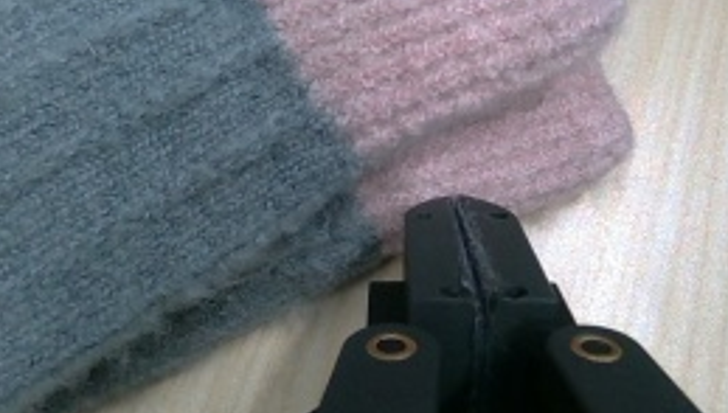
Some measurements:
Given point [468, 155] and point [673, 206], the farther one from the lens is point [673, 206].
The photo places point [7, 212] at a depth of 10.2 centimeters.
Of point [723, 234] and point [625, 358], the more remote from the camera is point [723, 234].
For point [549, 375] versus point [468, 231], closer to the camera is point [549, 375].
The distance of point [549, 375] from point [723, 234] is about 7.8 centimeters.
